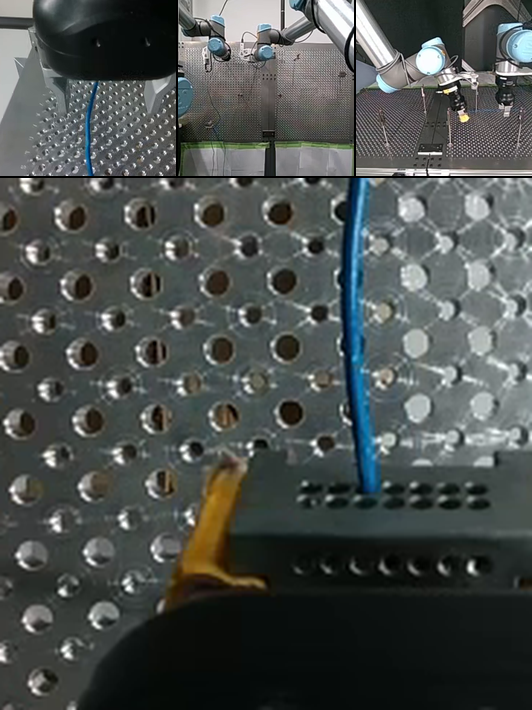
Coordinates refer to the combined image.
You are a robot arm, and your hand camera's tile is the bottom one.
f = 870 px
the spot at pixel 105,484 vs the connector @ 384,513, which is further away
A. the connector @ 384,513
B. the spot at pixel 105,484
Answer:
B.
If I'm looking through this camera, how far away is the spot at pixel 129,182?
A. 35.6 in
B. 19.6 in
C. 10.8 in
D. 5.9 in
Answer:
C.
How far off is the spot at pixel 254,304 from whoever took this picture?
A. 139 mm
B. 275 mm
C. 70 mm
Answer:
B.
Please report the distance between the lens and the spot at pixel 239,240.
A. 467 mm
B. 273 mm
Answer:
B.
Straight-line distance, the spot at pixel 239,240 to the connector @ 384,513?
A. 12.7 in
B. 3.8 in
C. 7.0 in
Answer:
C.
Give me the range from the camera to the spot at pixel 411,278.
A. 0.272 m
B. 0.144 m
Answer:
A.
